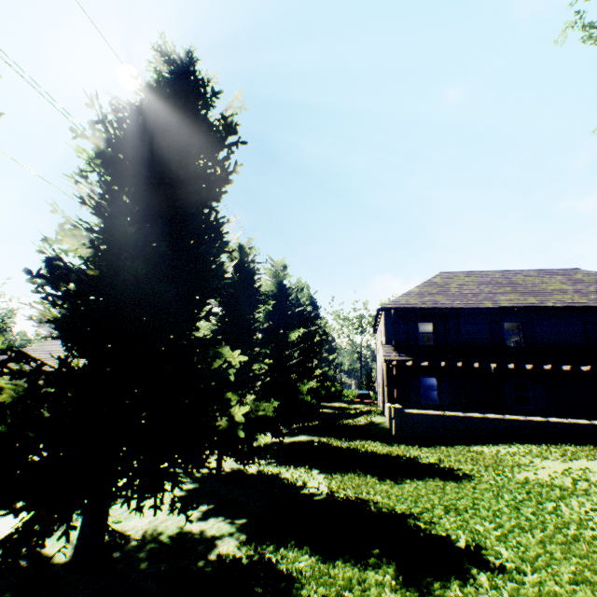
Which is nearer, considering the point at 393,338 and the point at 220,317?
the point at 220,317

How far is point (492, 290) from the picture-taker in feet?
68.6

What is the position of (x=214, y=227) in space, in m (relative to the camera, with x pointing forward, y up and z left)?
(7.30, 1.74, 2.06)

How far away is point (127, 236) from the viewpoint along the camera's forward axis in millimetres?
5852

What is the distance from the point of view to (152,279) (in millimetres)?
5883

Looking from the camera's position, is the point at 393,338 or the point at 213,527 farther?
the point at 393,338

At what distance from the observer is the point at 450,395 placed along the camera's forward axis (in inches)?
710

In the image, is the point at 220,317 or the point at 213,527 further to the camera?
the point at 220,317

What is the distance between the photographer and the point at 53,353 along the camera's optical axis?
40875 millimetres

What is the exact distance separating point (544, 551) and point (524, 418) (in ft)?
33.7

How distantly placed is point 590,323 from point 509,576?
1991 cm

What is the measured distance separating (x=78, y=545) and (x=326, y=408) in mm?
25997

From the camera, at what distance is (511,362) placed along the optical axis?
1680cm

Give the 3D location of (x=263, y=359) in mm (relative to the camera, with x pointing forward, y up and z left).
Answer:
(16562, -3390, 1941)

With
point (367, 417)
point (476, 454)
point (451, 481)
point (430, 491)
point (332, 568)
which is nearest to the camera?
point (332, 568)

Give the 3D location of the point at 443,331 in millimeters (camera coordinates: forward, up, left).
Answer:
(19109, -2120, -9286)

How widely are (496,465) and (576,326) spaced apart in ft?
44.6

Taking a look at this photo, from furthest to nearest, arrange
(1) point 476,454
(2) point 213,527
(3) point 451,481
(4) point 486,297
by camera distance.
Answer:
(4) point 486,297 → (1) point 476,454 → (3) point 451,481 → (2) point 213,527

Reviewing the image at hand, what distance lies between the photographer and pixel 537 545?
471 centimetres

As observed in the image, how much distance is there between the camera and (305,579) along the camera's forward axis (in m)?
4.42

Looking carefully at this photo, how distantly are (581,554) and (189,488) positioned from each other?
9.25 metres

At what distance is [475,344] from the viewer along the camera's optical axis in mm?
18562

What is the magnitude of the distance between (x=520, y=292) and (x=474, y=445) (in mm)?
12869
